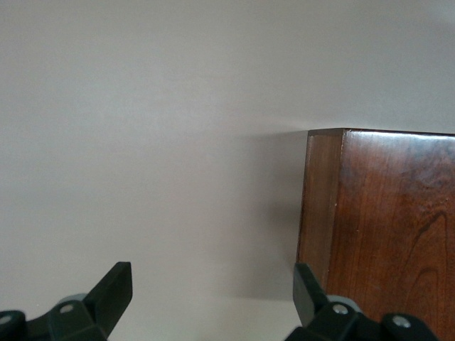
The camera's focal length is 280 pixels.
[request] Lateral offset direction of the box at pixel 376,221 relative to the TCP: left or right?
[reply] right
[request] How far does the arm still need to advance before the fingertips are even with the box at pixel 376,221 (centimeters)? Number only.
[reply] 24.5
